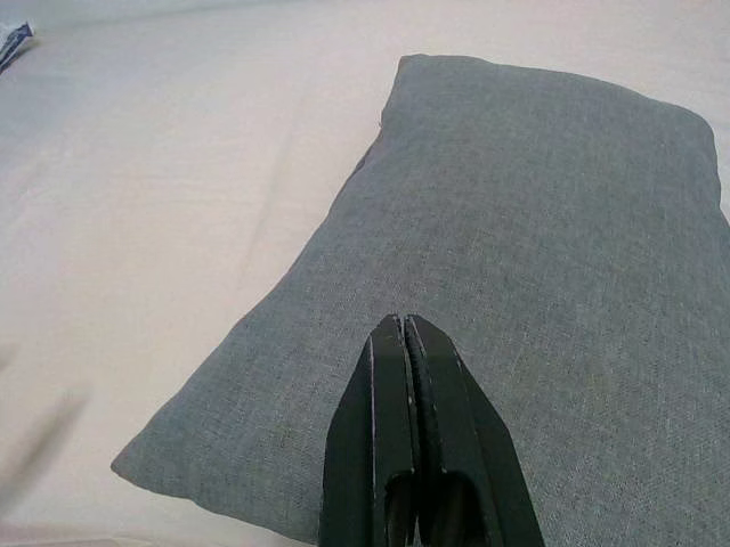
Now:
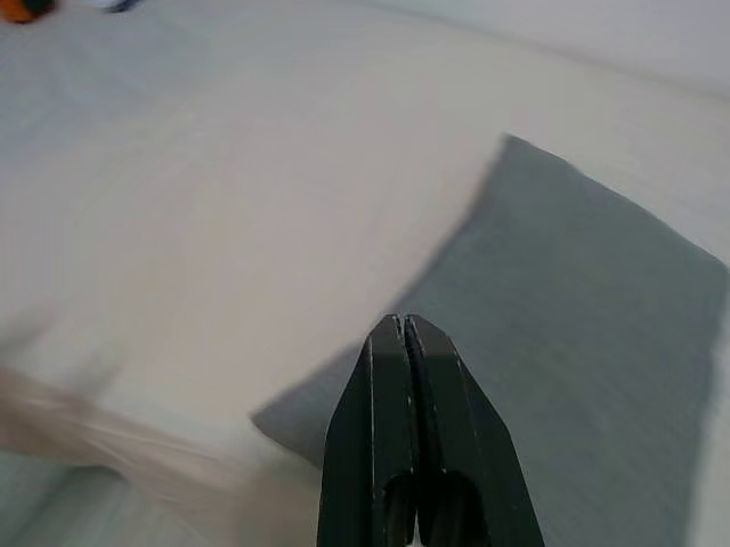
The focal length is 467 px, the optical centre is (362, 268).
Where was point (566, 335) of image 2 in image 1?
[514, 219]
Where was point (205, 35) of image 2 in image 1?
[86, 74]
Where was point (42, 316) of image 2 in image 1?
out of view
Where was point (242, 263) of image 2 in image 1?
[131, 278]
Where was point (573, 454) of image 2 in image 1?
[560, 363]
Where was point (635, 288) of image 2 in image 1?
[591, 142]
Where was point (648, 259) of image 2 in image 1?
[598, 110]
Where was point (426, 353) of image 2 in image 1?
on the gripper
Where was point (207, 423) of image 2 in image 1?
[98, 479]
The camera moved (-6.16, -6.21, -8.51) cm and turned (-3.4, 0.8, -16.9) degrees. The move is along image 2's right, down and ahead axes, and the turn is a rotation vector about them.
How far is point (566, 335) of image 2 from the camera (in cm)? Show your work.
Match in image 1: (514, 219)
Lens distortion: small
With the camera's turn undone = (514, 219) rotated by (3.4, -0.8, 16.9) degrees = (519, 237)
Shift in y = 237 - 335 = -98 px
Pixels from centre = 237 - 268 = -31 px
Depth = (focal length * move down - pixels from centre * move ahead) / shift = (467 * (-6.21) - (-31) * (-8.51)) / (-98) = (-2900.07 - 263.81) / (-98) = -3163.88 / (-98) = 32.3 cm
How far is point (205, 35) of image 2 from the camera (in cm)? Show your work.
Match in image 1: (86, 74)
Lens distortion: small
With the camera's turn undone = (86, 74) rotated by (3.4, -0.8, 16.9) degrees = (144, -37)
Shift in y = -37 - 35 = -72 px
Pixels from centre = -37 - 268 = -305 px
Depth = (focal length * move down - pixels from centre * move ahead) / shift = (467 * (-6.21) - (-305) * (-8.51)) / (-72) = (-2900.07 - 2595.55) / (-72) = -5495.62 / (-72) = 76.3 cm
